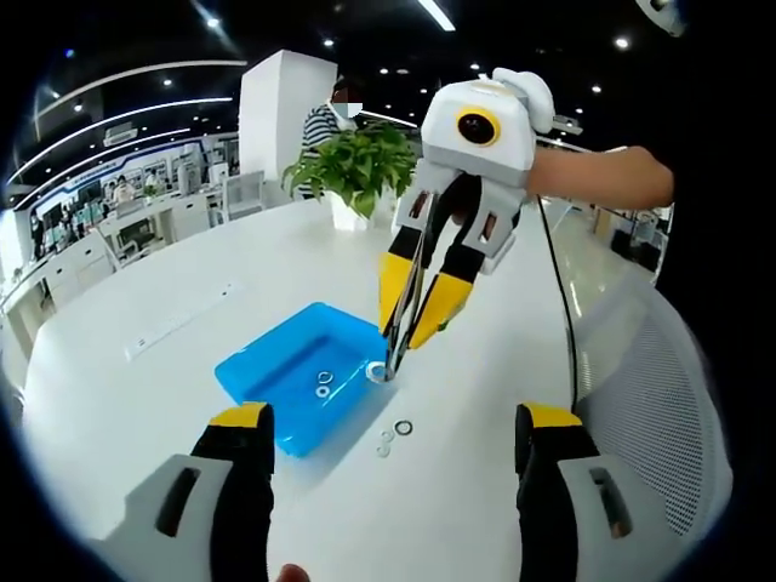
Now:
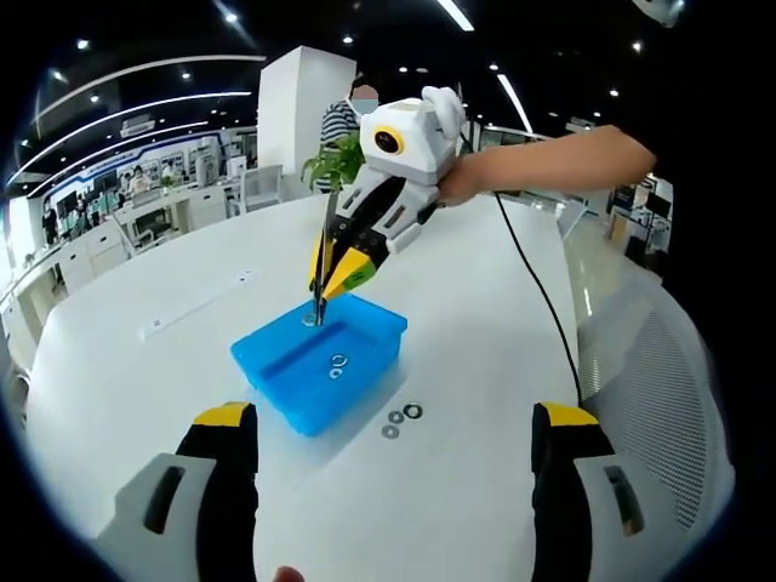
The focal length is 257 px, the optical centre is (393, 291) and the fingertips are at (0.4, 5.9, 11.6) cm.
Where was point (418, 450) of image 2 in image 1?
[410, 466]
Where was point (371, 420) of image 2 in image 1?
[362, 438]
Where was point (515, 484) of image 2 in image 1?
[506, 494]
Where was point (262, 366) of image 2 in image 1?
[247, 387]
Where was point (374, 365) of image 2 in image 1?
[361, 381]
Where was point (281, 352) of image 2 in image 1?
[266, 370]
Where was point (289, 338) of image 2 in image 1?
[273, 356]
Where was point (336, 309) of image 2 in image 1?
[317, 322]
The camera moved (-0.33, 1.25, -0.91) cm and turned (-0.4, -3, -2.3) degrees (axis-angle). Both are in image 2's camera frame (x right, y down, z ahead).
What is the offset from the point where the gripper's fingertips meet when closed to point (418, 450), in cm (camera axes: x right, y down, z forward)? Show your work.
Match in image 1: (410, 466)
Lens distortion: too large to triangulate
Depth by eye ≈ 20.1 cm
Right of the camera ≈ 2.3 cm
Down from the camera ≈ 14.5 cm
From the fingertips = (right, down, depth) - fingertips = (2.3, 14.5, 20.1) - (0.4, 5.9, 11.6) = (1.9, 8.6, 8.5) cm
Is that point where the fingertips would close? no
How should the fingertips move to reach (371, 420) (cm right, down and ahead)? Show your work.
Match in image 1: (362, 438)
Lens distortion: too large to triangulate
Depth by eye ≈ 22.9 cm
Right of the camera ≈ -2.1 cm
Down from the camera ≈ 12.6 cm
From the fingertips = (right, down, depth) - fingertips = (-2.1, 12.6, 22.9) - (0.4, 5.9, 11.6) = (-2.5, 6.7, 11.3) cm
Is that point where the fingertips would close? no
